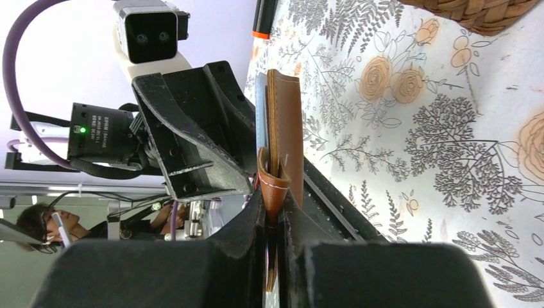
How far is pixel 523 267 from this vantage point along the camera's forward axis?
13.6cm

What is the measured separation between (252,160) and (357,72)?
0.139m

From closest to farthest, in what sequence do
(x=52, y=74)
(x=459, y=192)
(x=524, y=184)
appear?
1. (x=524, y=184)
2. (x=459, y=192)
3. (x=52, y=74)

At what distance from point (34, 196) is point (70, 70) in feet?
1.140

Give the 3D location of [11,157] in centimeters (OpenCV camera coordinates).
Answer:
(-38.4, 0.0, 40.0)

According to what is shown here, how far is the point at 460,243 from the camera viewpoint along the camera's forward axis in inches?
6.48

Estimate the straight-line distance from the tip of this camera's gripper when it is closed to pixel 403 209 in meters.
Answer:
0.114

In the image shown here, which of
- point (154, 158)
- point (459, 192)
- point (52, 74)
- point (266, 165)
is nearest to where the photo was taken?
point (266, 165)

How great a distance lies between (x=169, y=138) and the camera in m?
0.213

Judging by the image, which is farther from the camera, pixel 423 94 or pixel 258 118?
pixel 423 94

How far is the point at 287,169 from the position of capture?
0.418 feet

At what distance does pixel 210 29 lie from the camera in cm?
68.8

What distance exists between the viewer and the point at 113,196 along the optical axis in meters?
0.753

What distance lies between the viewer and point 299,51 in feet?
1.317

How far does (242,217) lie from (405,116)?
0.555 ft

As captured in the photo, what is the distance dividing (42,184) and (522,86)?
93.8 cm

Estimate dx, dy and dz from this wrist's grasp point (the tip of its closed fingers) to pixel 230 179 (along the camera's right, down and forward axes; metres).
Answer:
(-0.028, -0.004, 0.031)

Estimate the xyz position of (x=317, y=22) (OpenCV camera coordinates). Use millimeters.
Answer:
(55, -174, 358)

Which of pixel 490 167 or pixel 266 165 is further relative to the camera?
pixel 490 167

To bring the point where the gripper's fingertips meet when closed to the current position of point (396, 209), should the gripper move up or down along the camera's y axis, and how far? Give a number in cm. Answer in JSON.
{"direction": "down", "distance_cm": 2.2}

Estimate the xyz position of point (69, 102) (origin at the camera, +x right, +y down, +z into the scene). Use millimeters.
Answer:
(-493, -130, 660)

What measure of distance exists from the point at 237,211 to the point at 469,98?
562 mm

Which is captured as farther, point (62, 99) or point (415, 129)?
point (62, 99)

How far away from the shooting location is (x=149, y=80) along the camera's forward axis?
0.206m

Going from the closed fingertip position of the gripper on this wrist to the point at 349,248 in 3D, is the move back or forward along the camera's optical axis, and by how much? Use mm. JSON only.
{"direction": "back", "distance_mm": 116}

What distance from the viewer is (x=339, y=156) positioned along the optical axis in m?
0.289

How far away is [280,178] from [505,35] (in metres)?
0.151
